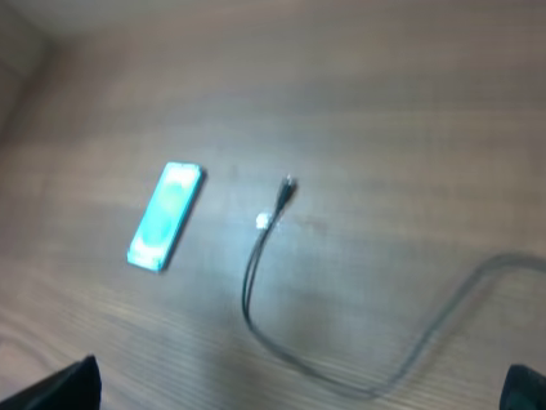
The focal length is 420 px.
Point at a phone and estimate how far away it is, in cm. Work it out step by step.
Location: (160, 226)
Opposite edges: (143, 267), (189, 164)
Size in pixels = sqrt((189 - 143)^2 + (267 - 164)^2) = 113 px
Real size: about 14.9 cm
Distance = focal length * real size / size in pixels = 420 * 14.9 / 113 = 55.4 cm
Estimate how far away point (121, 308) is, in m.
0.526
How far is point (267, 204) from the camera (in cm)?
48.8
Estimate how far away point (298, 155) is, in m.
0.496
